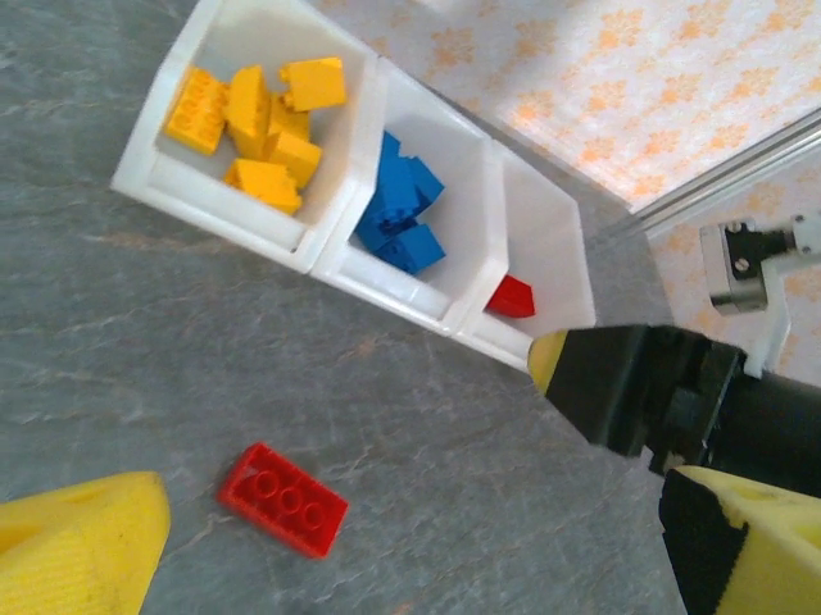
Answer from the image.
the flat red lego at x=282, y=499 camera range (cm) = 27
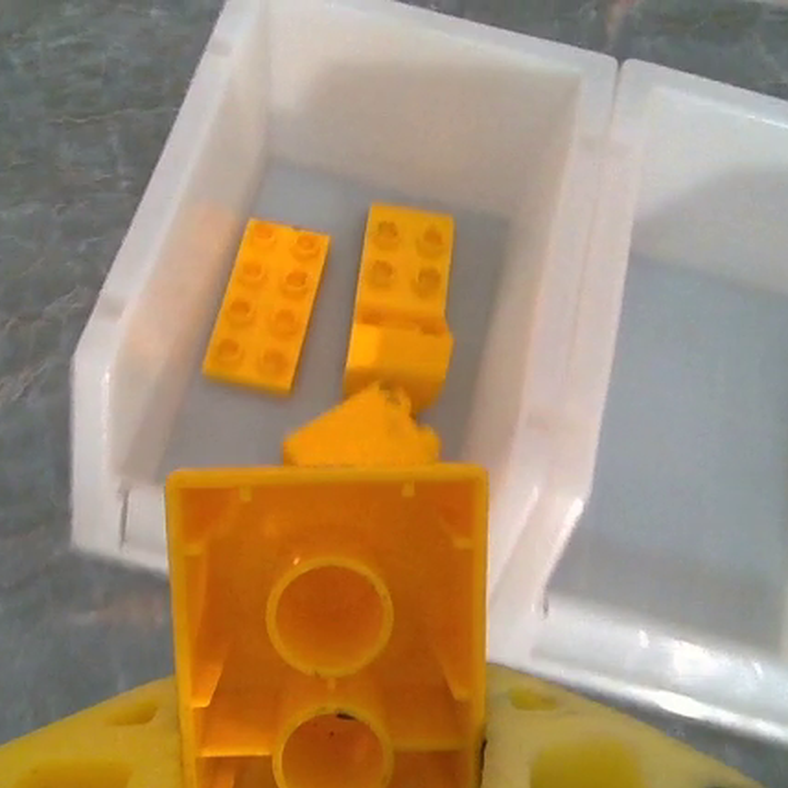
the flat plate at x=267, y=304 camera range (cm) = 26
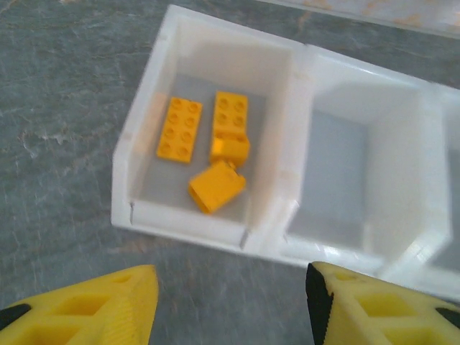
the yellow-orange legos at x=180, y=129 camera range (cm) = 27
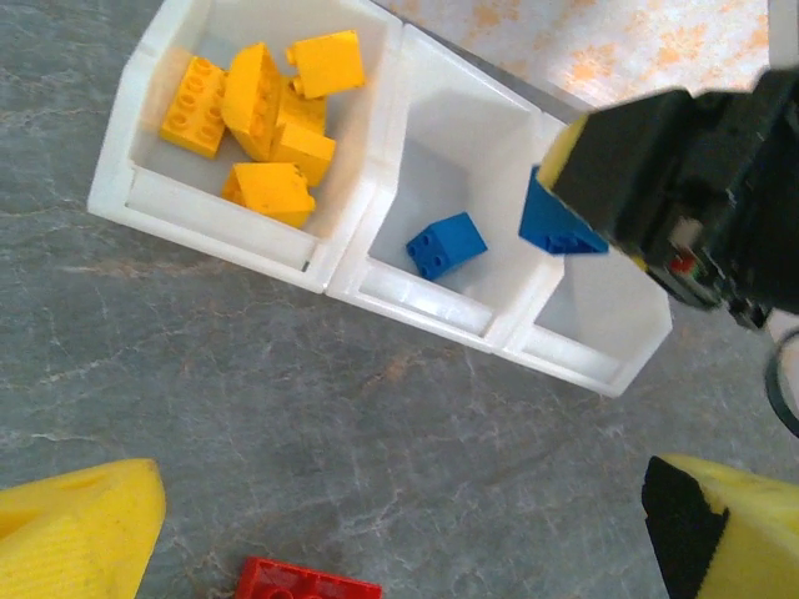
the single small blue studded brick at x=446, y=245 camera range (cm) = 32
